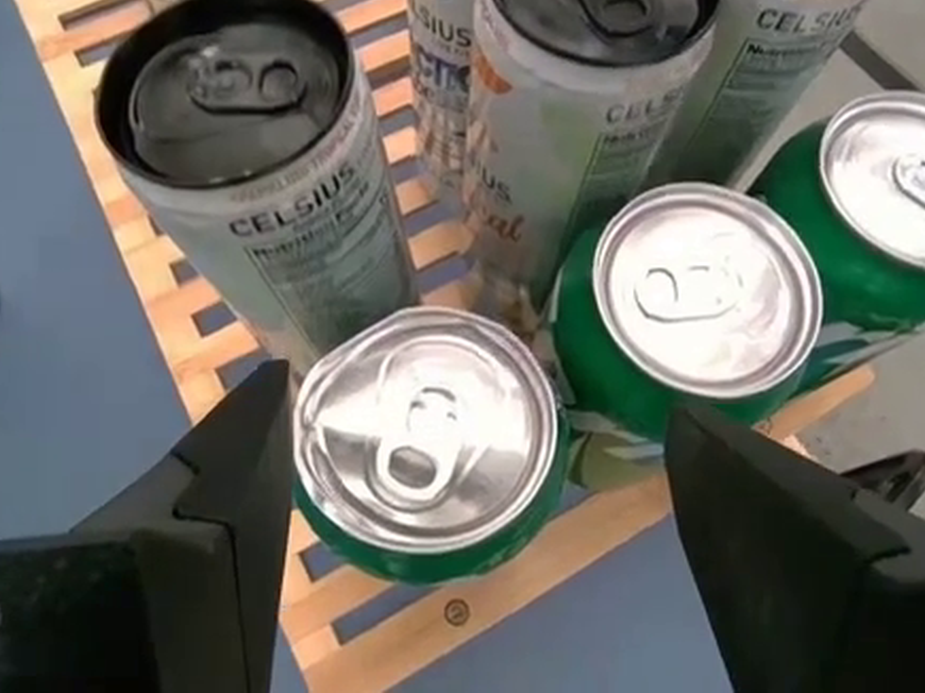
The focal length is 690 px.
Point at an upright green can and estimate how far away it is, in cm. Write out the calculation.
Pixel: (426, 449)
Opposite edges: (430, 307), (430, 581)
Size in the image = 581 − 307 = 274 px
Physical size ≈ 5.8 cm
Distance from the camera = focal length × physical size / size in the image = 690 × 5.8 / 274 = 14.6 cm
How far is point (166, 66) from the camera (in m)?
0.146
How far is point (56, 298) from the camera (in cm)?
46.7
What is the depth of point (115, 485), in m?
0.418
